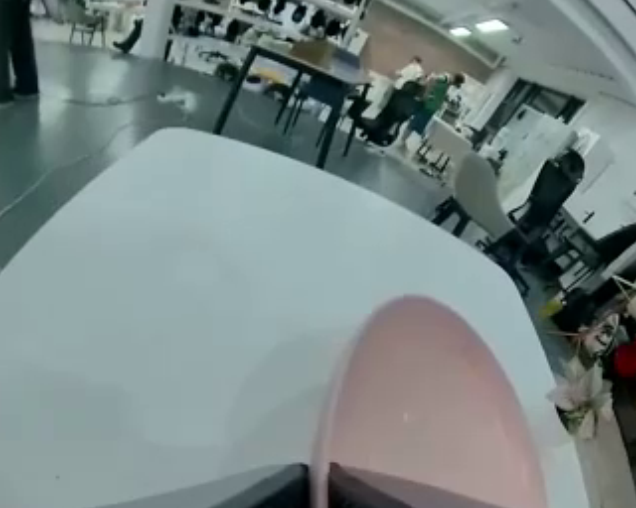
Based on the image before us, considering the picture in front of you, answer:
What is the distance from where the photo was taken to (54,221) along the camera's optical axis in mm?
215

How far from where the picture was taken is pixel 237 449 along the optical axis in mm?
155

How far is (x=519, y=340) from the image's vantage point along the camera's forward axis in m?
0.367

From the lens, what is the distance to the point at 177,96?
8.442 feet

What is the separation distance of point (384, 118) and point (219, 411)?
374.9cm

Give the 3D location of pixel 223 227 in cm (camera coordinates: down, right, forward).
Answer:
(-2.8, -9.1, 28.9)

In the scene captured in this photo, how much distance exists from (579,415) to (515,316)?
216 mm

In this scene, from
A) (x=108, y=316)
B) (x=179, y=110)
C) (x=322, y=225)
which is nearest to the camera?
(x=108, y=316)

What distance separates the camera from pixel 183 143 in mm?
368

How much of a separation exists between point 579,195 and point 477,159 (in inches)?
133.40

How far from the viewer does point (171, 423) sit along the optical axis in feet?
0.498

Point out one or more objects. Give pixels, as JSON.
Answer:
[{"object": "pink plate", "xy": [438, 399]}]

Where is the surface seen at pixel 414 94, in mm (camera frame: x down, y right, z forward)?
(-1817, 1053, 3219)

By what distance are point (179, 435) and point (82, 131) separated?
2.293m

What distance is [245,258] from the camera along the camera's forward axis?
27.2 cm

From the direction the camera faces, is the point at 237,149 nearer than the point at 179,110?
Yes

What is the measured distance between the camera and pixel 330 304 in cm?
27.2

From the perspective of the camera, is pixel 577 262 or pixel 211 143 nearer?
pixel 211 143
